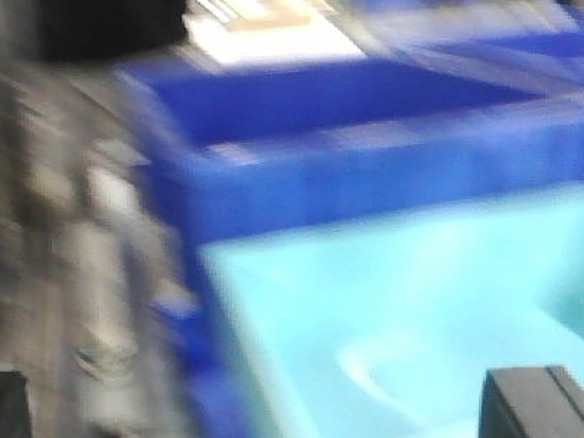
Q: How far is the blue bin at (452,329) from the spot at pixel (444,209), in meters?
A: It comes to 0.090m.
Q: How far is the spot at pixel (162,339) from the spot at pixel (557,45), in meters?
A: It comes to 0.726m.
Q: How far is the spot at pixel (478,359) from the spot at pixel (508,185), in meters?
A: It comes to 0.137m.
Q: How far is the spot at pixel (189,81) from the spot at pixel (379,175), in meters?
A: It comes to 0.377m.
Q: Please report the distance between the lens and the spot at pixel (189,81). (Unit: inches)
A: The camera is 32.6in from the spot at pixel (189,81).
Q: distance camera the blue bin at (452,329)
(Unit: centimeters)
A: Maybe 54.7cm.
